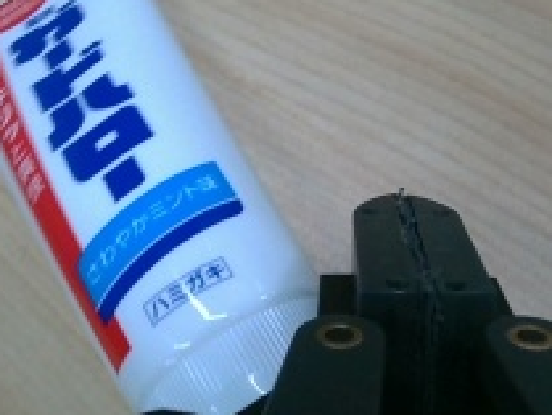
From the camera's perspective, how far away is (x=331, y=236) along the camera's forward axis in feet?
0.439

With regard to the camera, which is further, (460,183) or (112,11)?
(112,11)

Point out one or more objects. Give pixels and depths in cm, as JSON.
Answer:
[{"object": "tube", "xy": [112, 183], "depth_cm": 13.3}]

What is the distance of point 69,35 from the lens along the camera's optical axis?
0.498 ft

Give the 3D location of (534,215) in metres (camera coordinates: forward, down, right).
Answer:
(0.127, 0.002, 0.060)

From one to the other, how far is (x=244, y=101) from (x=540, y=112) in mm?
76

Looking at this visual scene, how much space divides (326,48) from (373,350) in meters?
0.106

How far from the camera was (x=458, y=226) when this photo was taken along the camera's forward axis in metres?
0.092

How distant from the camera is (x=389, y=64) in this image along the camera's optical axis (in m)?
0.149

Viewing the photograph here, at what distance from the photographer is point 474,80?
14.3 cm

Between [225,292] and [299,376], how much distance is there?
2.28 inches

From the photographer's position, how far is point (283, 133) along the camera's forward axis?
147mm

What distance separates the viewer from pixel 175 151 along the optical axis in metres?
0.134

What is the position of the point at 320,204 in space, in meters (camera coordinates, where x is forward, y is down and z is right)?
(0.138, -0.001, 0.011)

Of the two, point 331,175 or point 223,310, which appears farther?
point 331,175

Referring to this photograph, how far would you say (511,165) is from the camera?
0.435 feet

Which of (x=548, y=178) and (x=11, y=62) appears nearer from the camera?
(x=548, y=178)

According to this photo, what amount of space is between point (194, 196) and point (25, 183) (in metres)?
0.044
